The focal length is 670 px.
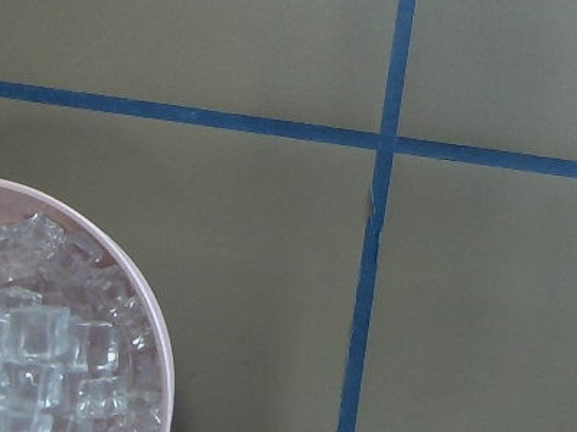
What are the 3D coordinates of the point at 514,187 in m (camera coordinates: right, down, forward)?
(0.134, -0.017, 0.389)

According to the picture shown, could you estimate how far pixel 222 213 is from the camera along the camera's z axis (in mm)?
403

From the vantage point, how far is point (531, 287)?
0.39m

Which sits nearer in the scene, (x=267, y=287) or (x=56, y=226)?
(x=56, y=226)

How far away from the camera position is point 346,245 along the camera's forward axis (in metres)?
0.40

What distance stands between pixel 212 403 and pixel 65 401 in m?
0.09

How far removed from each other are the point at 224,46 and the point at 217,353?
0.605ft

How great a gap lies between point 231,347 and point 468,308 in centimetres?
14.0

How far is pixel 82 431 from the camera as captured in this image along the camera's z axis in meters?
0.35

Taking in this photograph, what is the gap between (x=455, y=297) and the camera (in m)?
0.39

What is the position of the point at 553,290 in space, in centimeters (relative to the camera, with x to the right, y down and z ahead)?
(15.4, 4.3, 38.5)

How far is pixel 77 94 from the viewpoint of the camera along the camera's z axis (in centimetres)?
41.3

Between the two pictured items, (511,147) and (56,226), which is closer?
(56,226)

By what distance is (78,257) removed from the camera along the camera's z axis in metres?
0.37

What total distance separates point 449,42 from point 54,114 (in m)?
0.25

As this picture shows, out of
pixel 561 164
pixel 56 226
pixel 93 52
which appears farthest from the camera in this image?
pixel 93 52

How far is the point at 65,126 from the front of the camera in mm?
413

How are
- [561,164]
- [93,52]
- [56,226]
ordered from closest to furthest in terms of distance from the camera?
[56,226]
[561,164]
[93,52]

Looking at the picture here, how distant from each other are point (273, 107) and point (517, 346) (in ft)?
0.66

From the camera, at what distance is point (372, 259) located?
1.294ft

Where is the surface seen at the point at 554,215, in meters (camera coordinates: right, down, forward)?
(0.157, 0.000, 0.386)
